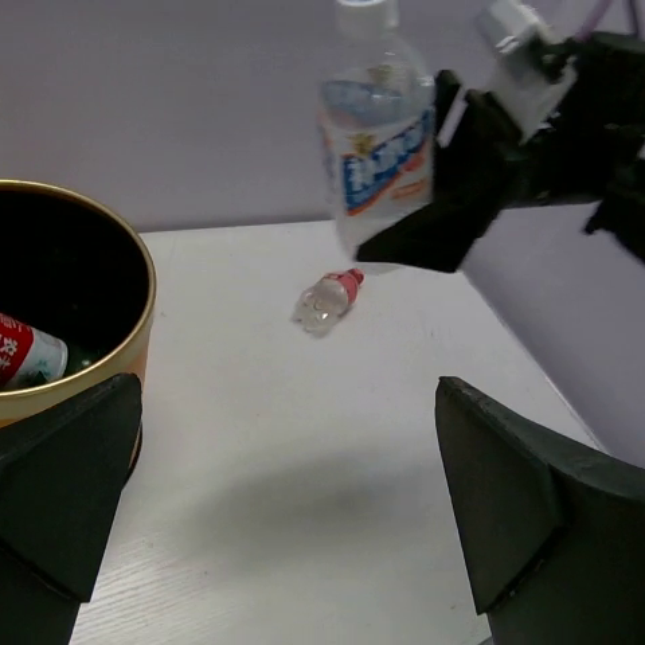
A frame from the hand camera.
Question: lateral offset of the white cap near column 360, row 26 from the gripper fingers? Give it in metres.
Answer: right 0.035 metres

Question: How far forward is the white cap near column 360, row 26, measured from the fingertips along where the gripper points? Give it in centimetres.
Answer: 23.0 centimetres

